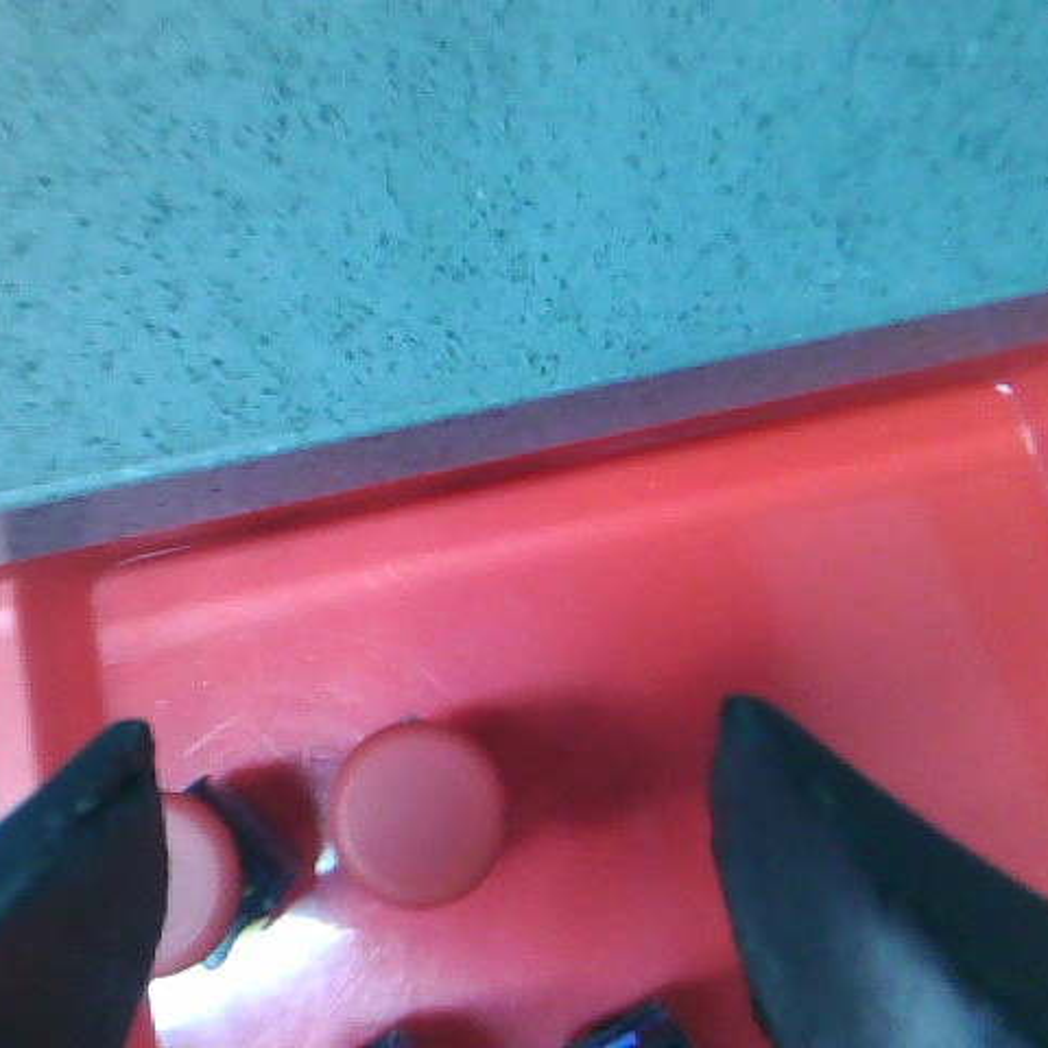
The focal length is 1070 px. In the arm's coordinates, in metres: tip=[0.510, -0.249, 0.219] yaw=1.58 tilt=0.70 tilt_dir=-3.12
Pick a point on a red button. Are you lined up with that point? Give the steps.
Red button: pixel (420, 817)
Spot straight below the gripper: (460, 839)
Offset right in the image ≈ -0.009 m
Offset up in the image ≈ 0.004 m
Image right, in the arm's axes = (cos(yaw), sin(yaw)) = (cos(1.58), sin(1.58)) = (-0.009, 1.000)
Image up, in the arm's axes = (-sin(yaw), cos(yaw)) = (-1.000, -0.009)
Move = offset right * image right + offset up * image up = -0.009 * (-0.009, 1.000) + 0.004 * (-1.000, -0.009) = (-0.004, -0.009) m
Goal = tip + move = (0.510, -0.249) + (-0.004, -0.009) = (0.506, -0.258) m
Length of the move = sqrt((-0.004)^2 + (-0.009)^2) = 0.010 m
Lined up (within 0.02 m)? 0.010 < 0.02, so yes
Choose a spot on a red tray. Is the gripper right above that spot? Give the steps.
Red tray: pixel (782, 570)
Spot straight below the gripper: (460, 839)
Offset right in the image ≈ 0.095 m
Offset up in the image ≈ 0.075 m
Image right, in the arm's axes = (cos(yaw), sin(yaw)) = (cos(1.58), sin(1.58)) = (-0.009, 1.000)
Image up, in the arm's axes = (-sin(yaw), cos(yaw)) = (-1.000, -0.009)
Move = offset right * image right + offset up * image up = 0.095 * (-0.009, 1.000) + 0.075 * (-1.000, -0.009) = (-0.076, 0.094) m
Goal = tip + move = (0.510, -0.249) + (-0.076, 0.094) = (0.434, -0.155) m
Length of the move = sqrt((-0.076)^2 + 0.094^2) = 0.121 m
Lined up (within 0.02 m)? 0.121 >= 0.02, so no
